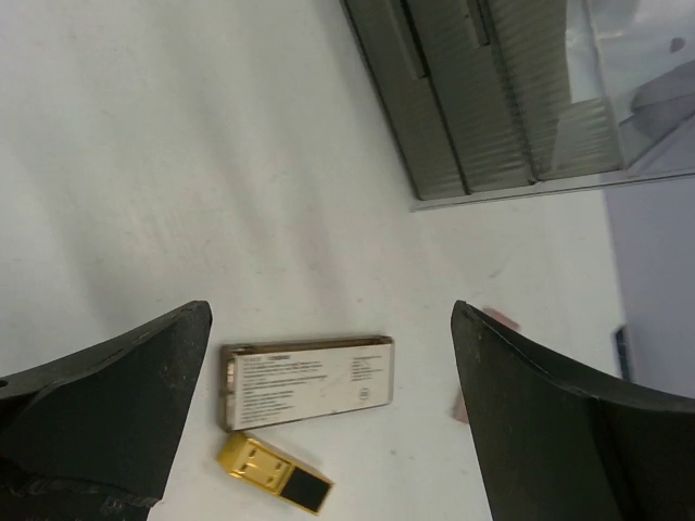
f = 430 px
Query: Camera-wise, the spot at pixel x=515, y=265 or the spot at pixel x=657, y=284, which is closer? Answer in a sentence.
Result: Comparing the spot at pixel x=515, y=265 and the spot at pixel x=657, y=284, the smaller distance from the camera belongs to the spot at pixel x=515, y=265.
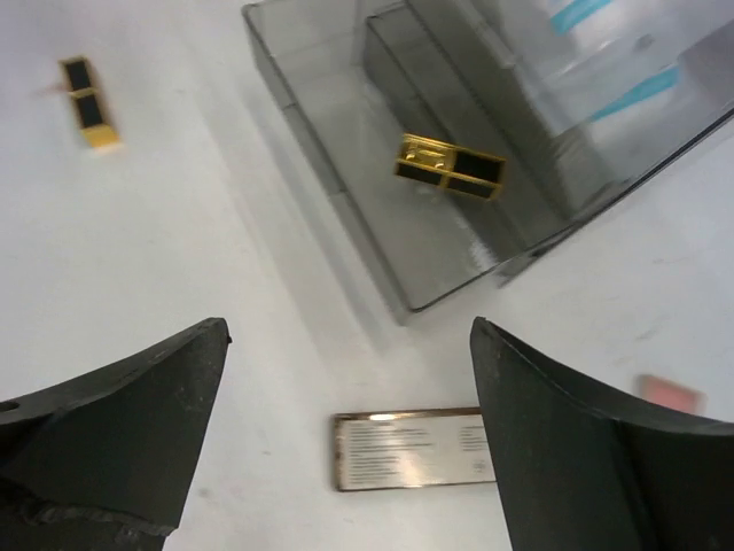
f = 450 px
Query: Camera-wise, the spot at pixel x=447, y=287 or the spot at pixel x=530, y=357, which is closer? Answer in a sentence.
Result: Comparing the spot at pixel x=447, y=287 and the spot at pixel x=530, y=357, the smaller distance from the camera belongs to the spot at pixel x=530, y=357.
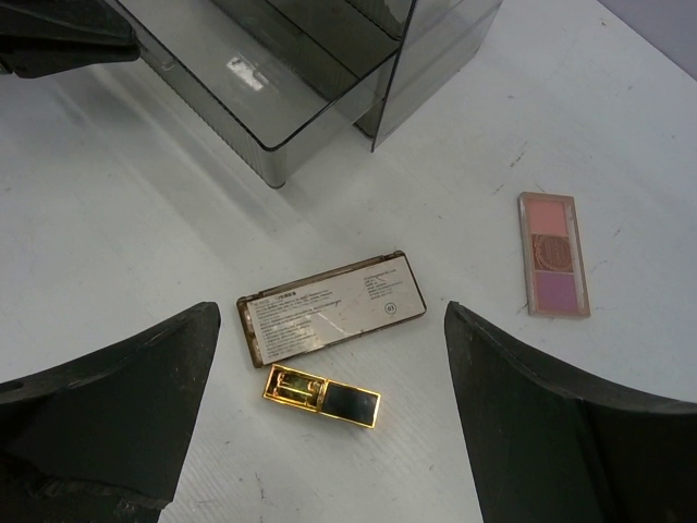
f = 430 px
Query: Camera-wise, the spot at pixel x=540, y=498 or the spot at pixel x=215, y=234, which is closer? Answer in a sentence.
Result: Comparing the spot at pixel x=540, y=498 and the spot at pixel x=215, y=234, the smaller distance from the camera belongs to the spot at pixel x=540, y=498.
